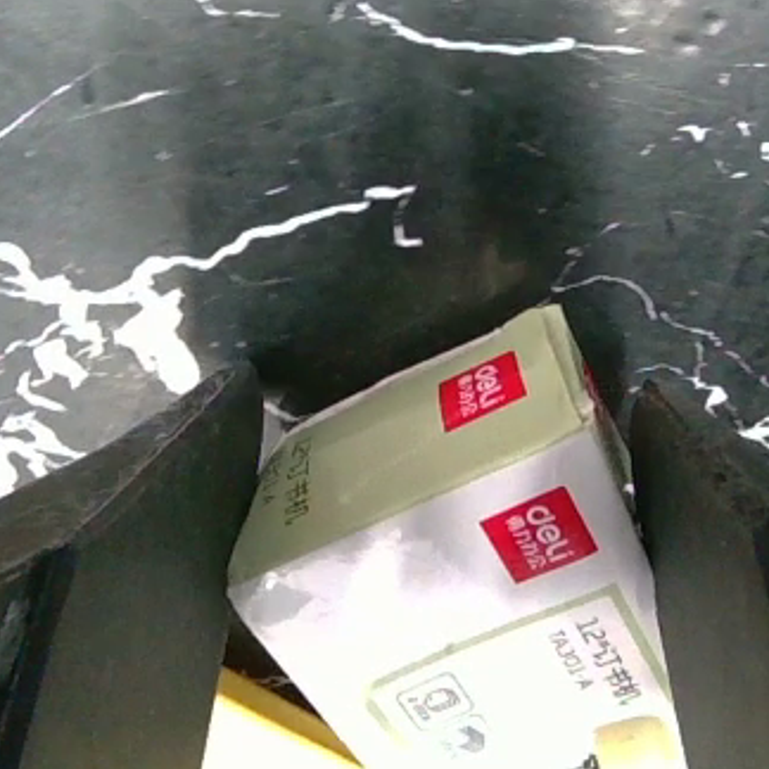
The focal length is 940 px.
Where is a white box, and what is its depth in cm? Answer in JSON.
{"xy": [440, 573], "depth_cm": 12.6}
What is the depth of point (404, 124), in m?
0.14
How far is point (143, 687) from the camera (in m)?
0.09
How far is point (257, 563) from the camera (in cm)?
12.7
